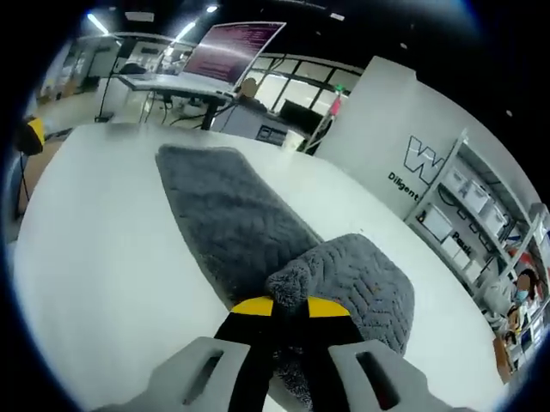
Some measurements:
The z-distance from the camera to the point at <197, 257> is 15 cm.
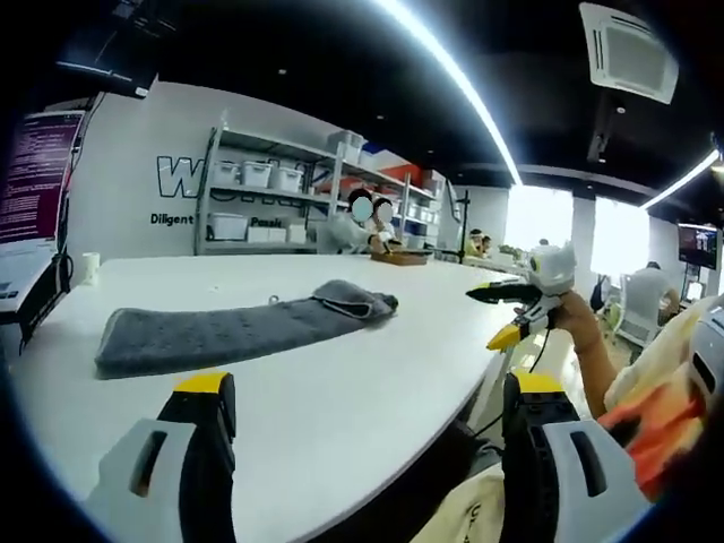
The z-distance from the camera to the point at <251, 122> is 231 cm.
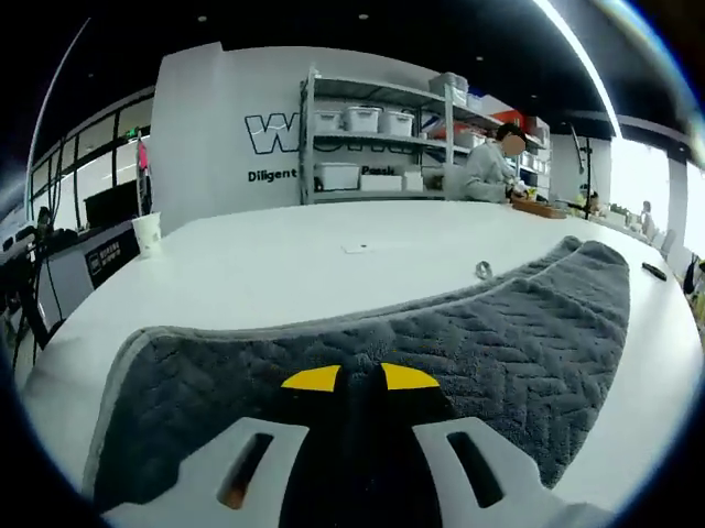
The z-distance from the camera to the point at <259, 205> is 225 cm.
